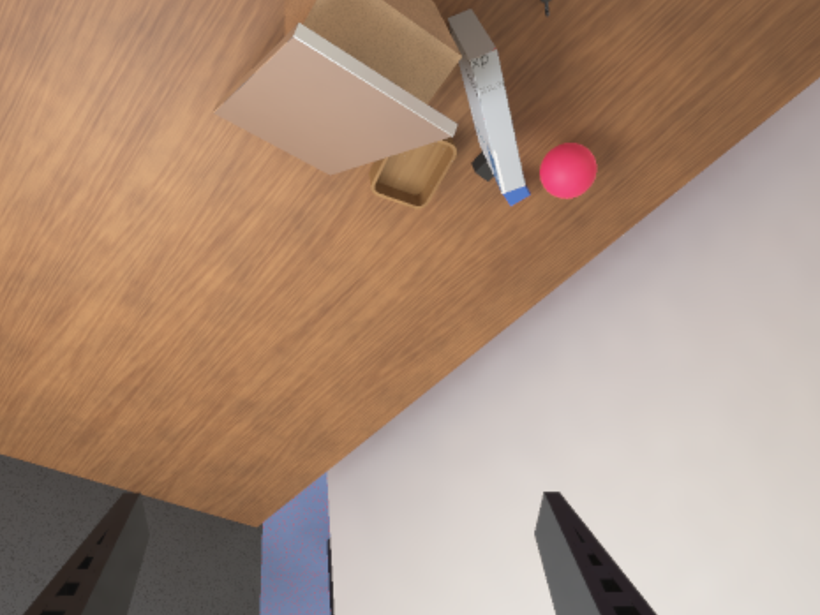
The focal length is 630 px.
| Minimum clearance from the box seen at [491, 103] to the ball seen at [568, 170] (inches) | 1.8 |
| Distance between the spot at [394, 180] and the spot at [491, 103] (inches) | 6.6 |
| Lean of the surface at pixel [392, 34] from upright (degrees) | 90 |
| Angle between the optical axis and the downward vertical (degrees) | 44 |
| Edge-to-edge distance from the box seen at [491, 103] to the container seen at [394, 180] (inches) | 1.0 |
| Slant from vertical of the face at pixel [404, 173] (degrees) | 90 |
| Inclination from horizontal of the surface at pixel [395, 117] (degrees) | 48 |
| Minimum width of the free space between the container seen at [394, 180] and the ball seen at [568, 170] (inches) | 3.6 |
